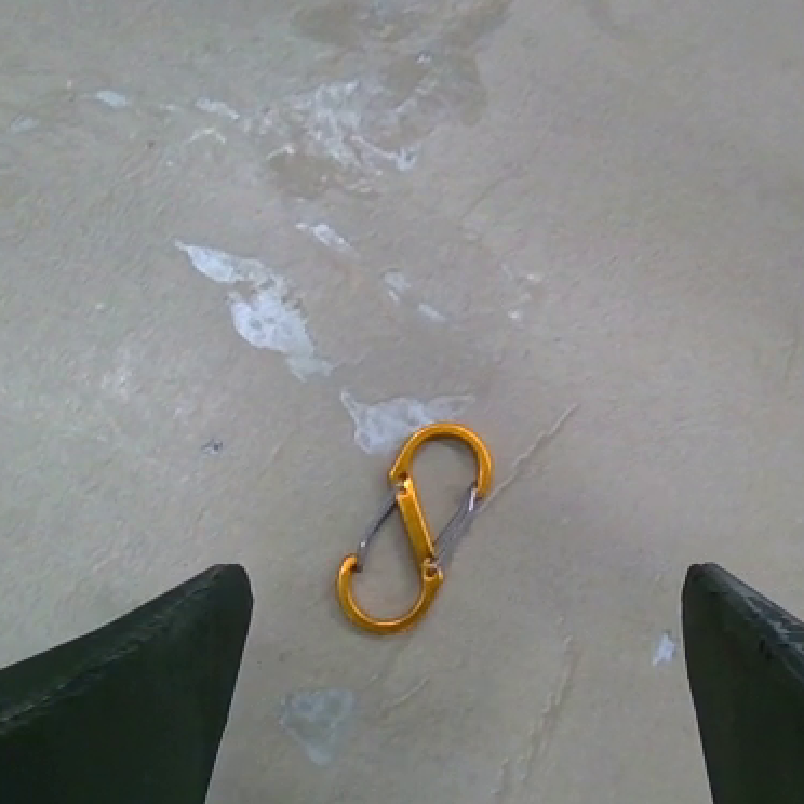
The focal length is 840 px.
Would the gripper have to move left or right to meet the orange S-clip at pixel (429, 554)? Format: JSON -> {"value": "left"}
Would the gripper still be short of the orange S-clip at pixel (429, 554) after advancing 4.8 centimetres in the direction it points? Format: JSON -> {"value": false}
